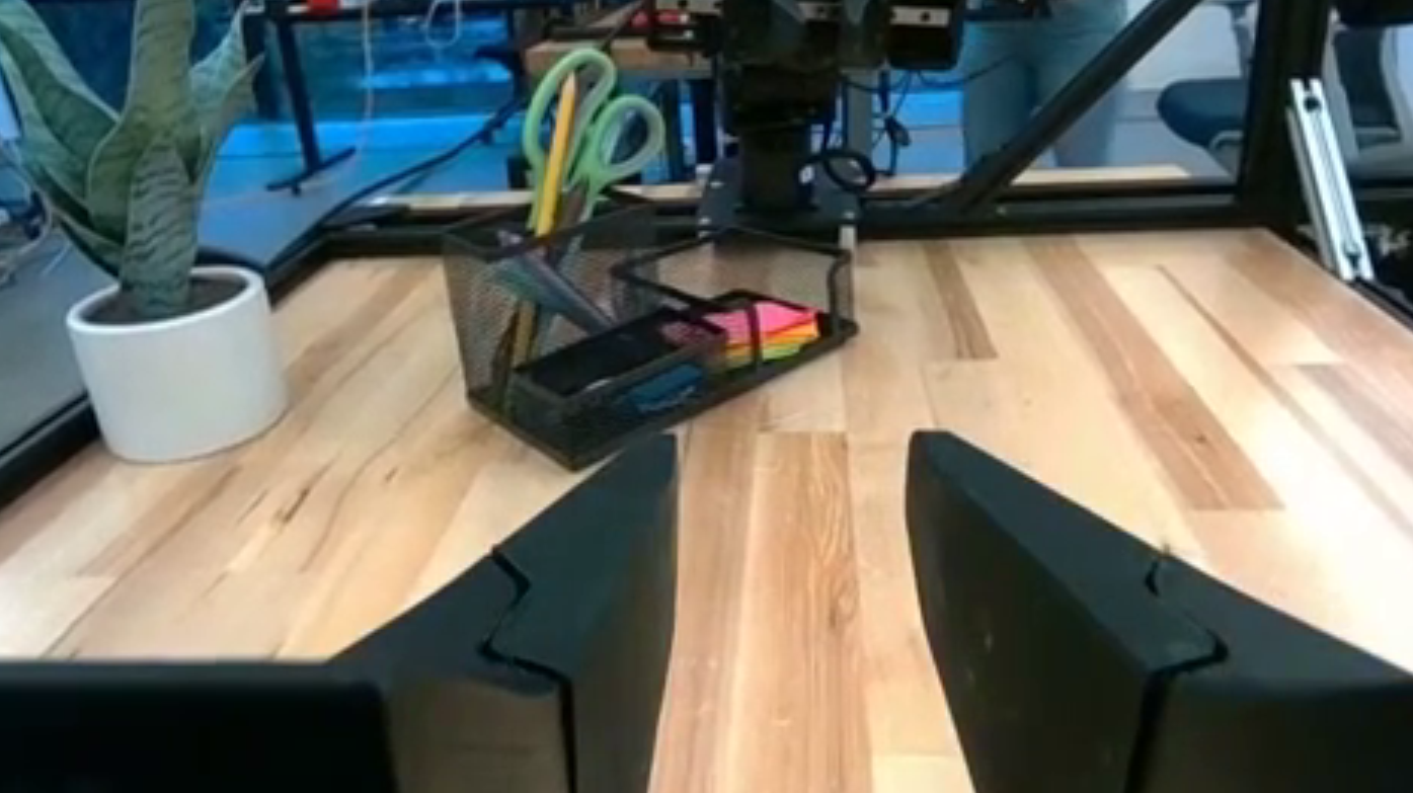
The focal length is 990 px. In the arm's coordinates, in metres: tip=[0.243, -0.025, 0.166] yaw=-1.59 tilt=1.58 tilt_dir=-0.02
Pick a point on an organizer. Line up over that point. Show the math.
Organizer: at (642, 347)
Going straight down, the gripper lands: below the image
Gap right in the image: about -0.052 m
Gap up in the image: about 0.387 m
Image right, in the arm's axes = (cos(yaw), sin(yaw)) = (cos(-1.59), sin(-1.59)) = (-0.019, -1.000)
Image up, in the arm's axes = (-sin(yaw), cos(yaw)) = (1.000, -0.019)
Move = gap right * image right + gap up * image up = -0.052 * (-0.019, -1.000) + 0.387 * (1.000, -0.019) = (0.388, 0.045) m
Goal = tip + move = (0.243, -0.025) + (0.388, 0.045) = (0.631, 0.020) m
Distance to move = sqrt(0.388^2 + 0.045^2) = 0.391 m
Lined up before moving (within 0.02 m)? 0.391 >= 0.02, so no
